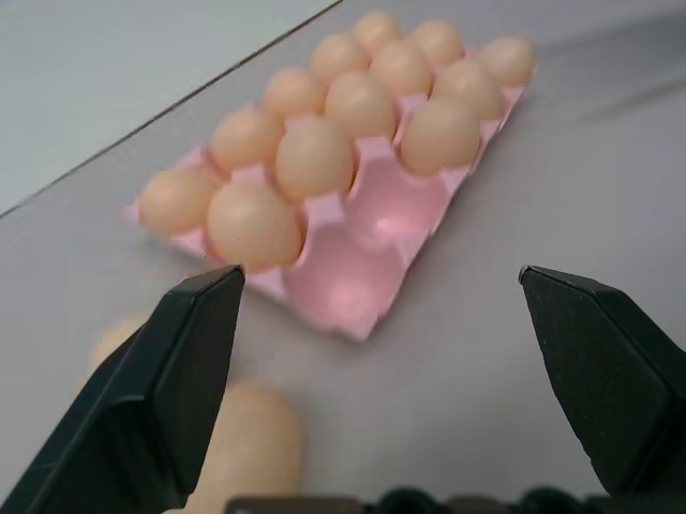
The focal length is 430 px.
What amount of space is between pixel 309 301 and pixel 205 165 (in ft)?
0.320

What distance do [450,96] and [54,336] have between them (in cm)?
22.2

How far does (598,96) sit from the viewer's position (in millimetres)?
276

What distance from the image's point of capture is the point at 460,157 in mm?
198

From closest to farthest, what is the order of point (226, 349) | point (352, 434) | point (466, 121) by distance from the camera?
1. point (226, 349)
2. point (352, 434)
3. point (466, 121)

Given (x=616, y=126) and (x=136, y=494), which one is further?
(x=616, y=126)

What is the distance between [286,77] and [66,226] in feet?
0.494

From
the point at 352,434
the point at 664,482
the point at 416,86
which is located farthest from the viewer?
the point at 416,86

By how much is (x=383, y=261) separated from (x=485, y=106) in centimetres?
10.9

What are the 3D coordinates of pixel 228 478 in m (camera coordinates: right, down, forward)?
(-0.034, 0.067, 0.126)

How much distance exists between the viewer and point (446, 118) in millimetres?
197

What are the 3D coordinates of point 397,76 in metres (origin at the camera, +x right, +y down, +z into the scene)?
(0.031, -0.104, 0.239)

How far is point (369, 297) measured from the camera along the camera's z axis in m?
0.182

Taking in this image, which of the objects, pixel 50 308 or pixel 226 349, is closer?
pixel 226 349

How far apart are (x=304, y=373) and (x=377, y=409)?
33 mm

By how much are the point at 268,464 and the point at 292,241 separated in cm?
8.9

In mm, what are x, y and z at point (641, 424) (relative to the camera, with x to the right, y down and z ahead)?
(46, 25, 63)

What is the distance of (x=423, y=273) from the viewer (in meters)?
0.201

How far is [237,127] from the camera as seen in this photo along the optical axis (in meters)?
0.209

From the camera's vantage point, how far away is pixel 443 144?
0.648 feet

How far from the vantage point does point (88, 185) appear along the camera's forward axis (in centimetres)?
25.8

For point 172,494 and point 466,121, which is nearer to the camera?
point 172,494

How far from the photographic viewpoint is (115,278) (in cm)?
21.3
